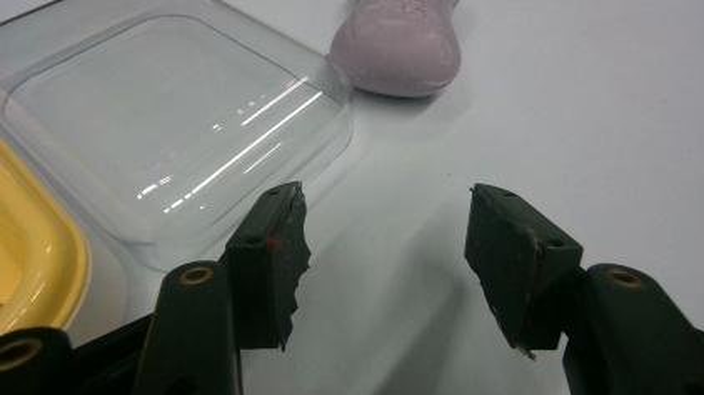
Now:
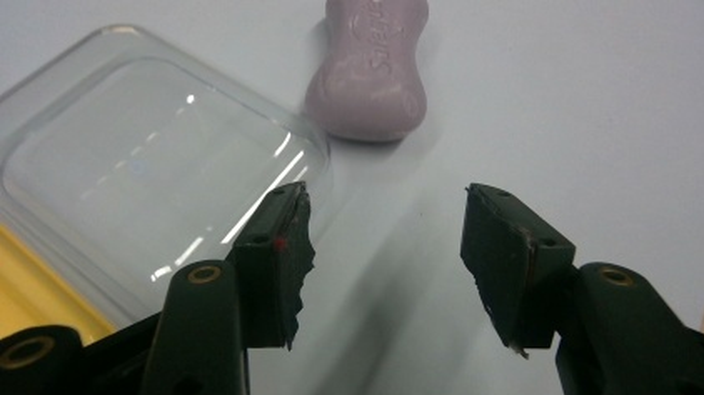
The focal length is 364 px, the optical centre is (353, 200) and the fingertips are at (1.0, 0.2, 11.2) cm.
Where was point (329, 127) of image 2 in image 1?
[354, 74]
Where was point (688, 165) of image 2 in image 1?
out of view
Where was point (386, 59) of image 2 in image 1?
[420, 6]
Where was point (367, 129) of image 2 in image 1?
[395, 78]
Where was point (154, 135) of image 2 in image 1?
[166, 80]
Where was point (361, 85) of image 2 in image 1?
[392, 29]
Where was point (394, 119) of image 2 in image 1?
[425, 68]
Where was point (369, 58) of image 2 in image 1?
[402, 4]
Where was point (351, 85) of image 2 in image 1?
[381, 28]
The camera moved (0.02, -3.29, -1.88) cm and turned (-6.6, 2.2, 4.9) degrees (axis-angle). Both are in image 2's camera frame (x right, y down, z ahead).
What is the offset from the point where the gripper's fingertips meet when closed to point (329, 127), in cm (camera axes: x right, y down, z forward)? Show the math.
Match in image 1: (354, 74)
Lens distortion: small
Corrected for the turn = (354, 74) rotated by (6.6, -2.2, -4.9) degrees = (327, 26)
Disparity in y = 26 - 127 = -101 px
Pixels from centre = 26 - 200 = -174 px
Depth = (focal length * move down - pixels from centre * move ahead) / disparity = (364 * (-3.29) - (-174) * (-1.88)) / (-101) = (-1197.56 - 327.12) / (-101) = -1524.68 / (-101) = 15.1 cm
Right of the camera = (x - centre x) * depth / focal length = (329 - 353) * 15.1 / 364 = -1.0 cm
Down from the camera = (y - centre y) * depth / focal length = (127 - 200) * 15.1 / 364 = -3.0 cm
Offset = (right, down, depth) - fingertips = (-1.0, -3.0, 15.1) - (1.0, 0.2, 11.2) = (-2.0, -3.2, 3.9) cm
Would closing now pinch that exact spot? no
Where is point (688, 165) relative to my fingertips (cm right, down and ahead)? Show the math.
Match in image 1: out of view, so can't triangulate
Estimated depth ≈ 16.2 cm
Right of the camera ≈ 15.1 cm
Down from the camera ≈ -1.6 cm
Offset = (right, down, depth) - fingertips = (15.1, -1.6, 16.2) - (1.0, 0.2, 11.2) = (14.1, -1.8, 5.0) cm
Would closing now pinch that exact spot? no
